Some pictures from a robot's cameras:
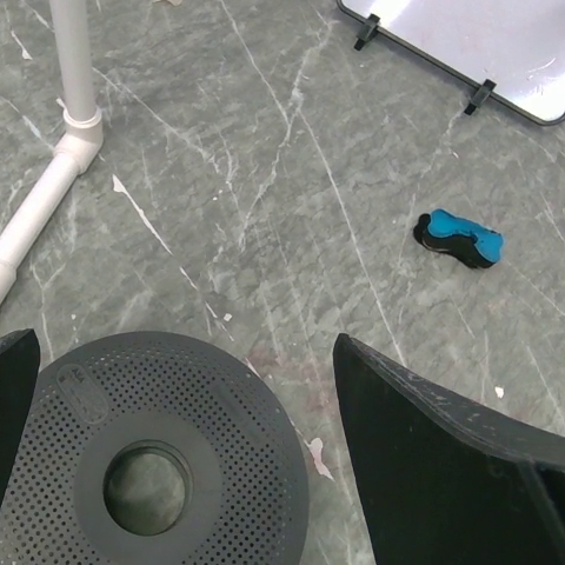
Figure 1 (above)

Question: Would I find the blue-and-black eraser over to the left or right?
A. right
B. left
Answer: A. right

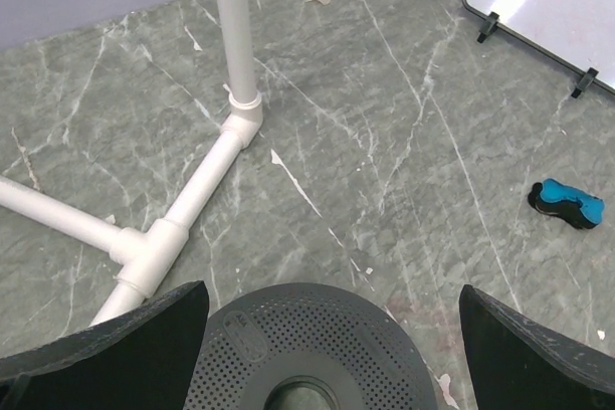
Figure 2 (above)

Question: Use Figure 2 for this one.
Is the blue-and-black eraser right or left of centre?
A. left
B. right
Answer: B. right

